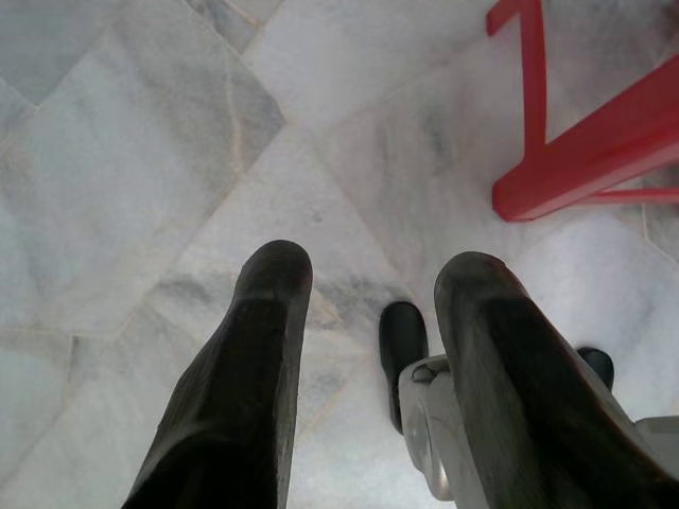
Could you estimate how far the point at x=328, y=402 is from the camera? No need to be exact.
roughly 25 in

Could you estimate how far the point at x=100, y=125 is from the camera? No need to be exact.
roughly 26 in

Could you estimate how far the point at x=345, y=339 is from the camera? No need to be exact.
roughly 25 in

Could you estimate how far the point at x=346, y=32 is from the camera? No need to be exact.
roughly 26 in

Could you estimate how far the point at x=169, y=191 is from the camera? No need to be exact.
roughly 26 in

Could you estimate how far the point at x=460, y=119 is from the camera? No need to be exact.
roughly 26 in

